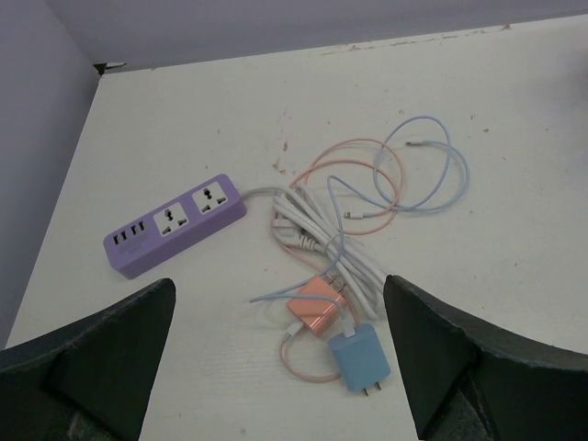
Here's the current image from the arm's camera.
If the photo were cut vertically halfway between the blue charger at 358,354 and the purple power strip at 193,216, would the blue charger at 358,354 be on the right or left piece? right
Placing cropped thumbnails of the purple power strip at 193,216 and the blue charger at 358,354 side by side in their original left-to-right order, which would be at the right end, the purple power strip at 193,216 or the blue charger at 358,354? the blue charger
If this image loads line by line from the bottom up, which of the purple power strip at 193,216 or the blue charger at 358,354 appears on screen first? the blue charger
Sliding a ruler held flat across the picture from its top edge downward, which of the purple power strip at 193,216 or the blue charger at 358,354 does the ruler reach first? the purple power strip
